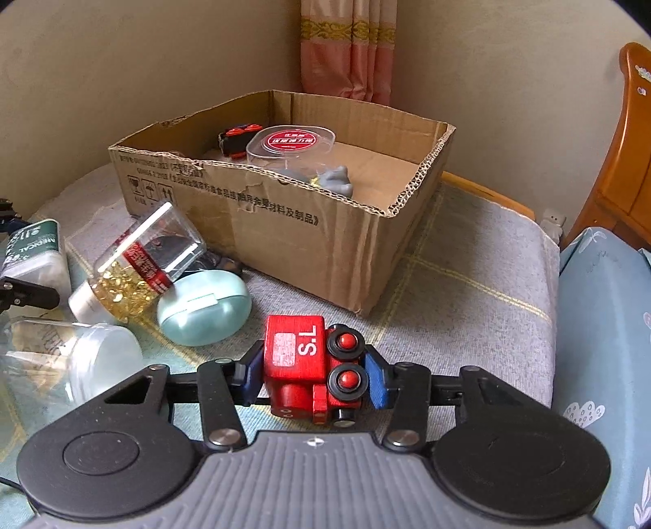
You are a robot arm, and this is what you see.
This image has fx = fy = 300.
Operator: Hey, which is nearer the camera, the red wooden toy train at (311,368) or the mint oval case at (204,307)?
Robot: the red wooden toy train
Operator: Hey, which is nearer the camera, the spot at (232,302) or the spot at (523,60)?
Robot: the spot at (232,302)
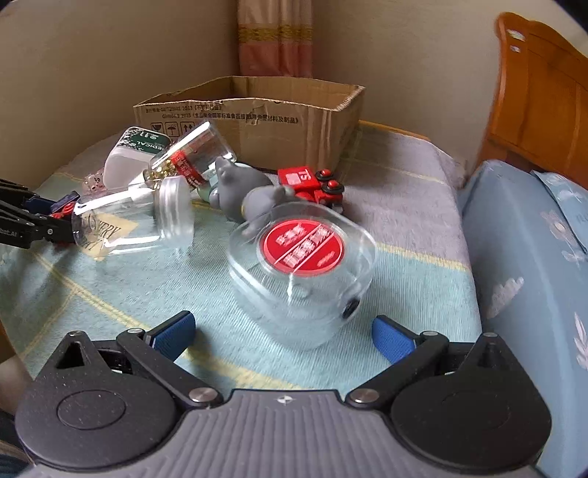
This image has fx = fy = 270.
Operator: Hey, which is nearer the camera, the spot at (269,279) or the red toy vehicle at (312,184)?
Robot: the spot at (269,279)
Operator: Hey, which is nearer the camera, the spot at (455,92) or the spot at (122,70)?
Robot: the spot at (122,70)
